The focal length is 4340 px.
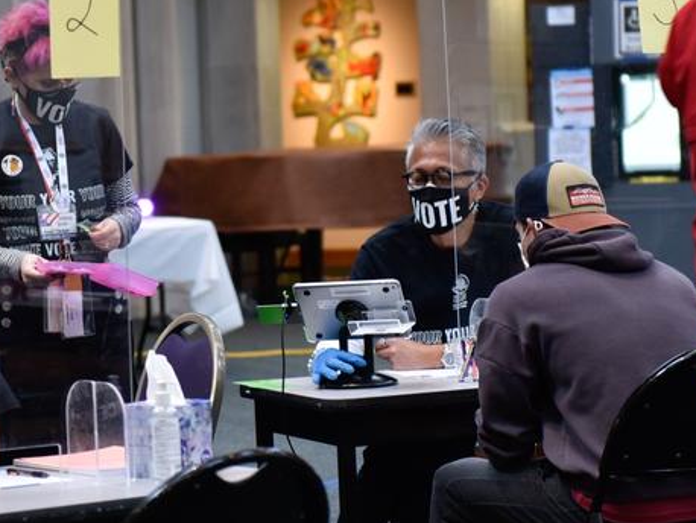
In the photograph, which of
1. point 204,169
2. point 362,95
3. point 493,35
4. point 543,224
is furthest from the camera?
point 362,95

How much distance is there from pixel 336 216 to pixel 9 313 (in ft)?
58.0

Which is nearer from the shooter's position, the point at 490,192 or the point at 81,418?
the point at 81,418

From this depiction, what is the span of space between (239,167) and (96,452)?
1828cm

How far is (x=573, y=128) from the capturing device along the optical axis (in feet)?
40.2

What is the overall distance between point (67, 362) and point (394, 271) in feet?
8.26

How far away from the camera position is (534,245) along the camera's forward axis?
8481 millimetres

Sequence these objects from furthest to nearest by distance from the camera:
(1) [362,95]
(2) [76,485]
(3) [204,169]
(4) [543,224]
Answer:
(1) [362,95], (3) [204,169], (4) [543,224], (2) [76,485]

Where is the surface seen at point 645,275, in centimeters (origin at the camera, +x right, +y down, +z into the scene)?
(58, 3, 840)

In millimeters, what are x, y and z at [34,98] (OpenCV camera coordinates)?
(-585, -305, 8088)

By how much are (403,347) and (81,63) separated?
2.08 metres

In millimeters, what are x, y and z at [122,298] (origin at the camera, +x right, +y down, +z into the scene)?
(-411, 68, 7892)

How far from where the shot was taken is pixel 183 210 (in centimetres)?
2604

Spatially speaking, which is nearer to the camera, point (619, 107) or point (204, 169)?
point (619, 107)

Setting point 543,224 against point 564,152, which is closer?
point 543,224

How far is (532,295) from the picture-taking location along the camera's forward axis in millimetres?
8243

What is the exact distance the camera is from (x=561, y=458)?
823cm

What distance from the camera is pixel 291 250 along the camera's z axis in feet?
100

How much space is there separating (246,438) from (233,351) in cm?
581

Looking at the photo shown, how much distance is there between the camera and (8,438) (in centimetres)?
760

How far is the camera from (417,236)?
10.3 meters

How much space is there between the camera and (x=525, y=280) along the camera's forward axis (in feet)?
27.3

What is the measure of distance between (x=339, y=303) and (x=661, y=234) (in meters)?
2.35
